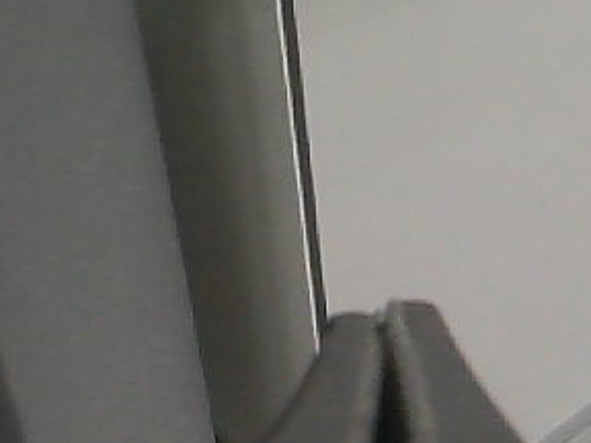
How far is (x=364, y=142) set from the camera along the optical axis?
2.727 feet

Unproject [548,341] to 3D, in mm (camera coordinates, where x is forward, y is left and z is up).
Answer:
(1127, -283, -134)

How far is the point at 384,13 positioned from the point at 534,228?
0.345 metres

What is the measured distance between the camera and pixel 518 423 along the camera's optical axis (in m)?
1.157

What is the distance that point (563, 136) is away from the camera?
3.233 feet

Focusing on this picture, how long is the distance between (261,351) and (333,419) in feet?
2.961

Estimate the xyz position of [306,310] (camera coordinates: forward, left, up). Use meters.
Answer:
(0.890, -0.010, -0.077)

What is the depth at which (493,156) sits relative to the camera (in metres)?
0.936

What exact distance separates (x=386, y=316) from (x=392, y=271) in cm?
81.0

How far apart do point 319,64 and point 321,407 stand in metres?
0.686

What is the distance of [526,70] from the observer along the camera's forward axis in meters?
0.912

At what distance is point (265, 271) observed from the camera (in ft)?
2.991

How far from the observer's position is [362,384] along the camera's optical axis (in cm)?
9.5

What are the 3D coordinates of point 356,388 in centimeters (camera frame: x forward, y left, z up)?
(9.5, -0.6, -1.5)

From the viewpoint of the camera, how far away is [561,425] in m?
1.220

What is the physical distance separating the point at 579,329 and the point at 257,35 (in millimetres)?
598

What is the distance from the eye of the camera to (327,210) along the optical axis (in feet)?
2.755

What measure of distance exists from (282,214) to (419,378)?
75.5cm
